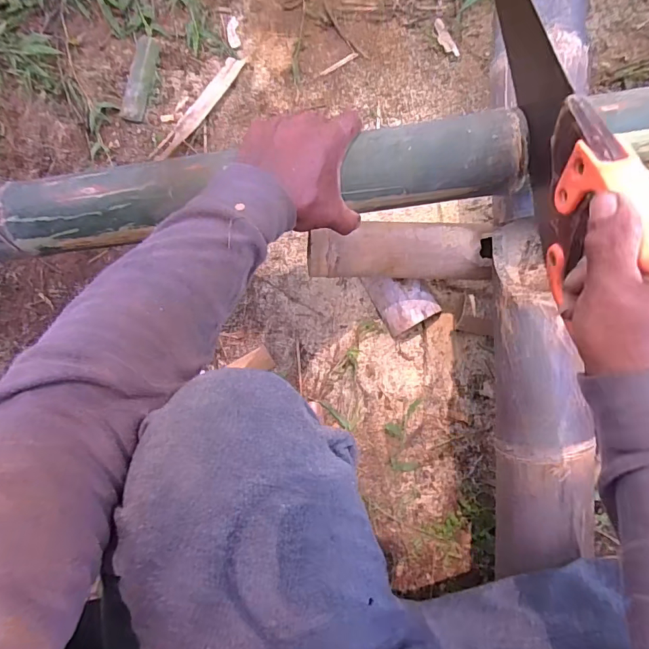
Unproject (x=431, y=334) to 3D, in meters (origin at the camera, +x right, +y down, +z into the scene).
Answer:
(0.151, 0.014, 0.611)

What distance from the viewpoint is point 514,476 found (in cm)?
46.2

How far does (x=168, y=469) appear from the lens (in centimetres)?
20.2

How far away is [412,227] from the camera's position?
528 millimetres

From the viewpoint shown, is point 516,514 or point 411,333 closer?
point 516,514

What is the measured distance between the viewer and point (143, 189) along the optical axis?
41.0cm

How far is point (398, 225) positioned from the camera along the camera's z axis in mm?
529

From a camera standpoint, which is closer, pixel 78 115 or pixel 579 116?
pixel 579 116

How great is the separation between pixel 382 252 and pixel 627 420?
1.058 ft

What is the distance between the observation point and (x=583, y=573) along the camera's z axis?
0.385m

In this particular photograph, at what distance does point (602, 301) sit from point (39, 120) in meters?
0.817

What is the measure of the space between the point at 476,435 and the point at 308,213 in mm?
395

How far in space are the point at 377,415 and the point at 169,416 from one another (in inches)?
16.33

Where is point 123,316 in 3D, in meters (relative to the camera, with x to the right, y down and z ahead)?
(-0.116, -0.005, 0.250)

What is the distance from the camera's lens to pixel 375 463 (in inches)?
23.21

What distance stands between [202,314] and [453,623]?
1.171ft

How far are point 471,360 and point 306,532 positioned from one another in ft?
1.498

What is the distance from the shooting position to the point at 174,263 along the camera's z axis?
28.6 centimetres

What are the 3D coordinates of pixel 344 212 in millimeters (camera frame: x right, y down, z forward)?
(18, -102, 395)

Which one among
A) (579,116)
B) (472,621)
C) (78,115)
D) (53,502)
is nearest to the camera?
(53,502)

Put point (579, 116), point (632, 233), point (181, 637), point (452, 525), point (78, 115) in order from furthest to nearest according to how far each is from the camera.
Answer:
point (78, 115)
point (452, 525)
point (579, 116)
point (632, 233)
point (181, 637)

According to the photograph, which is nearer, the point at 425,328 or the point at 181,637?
the point at 181,637

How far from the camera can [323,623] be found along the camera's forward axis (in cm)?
23.3
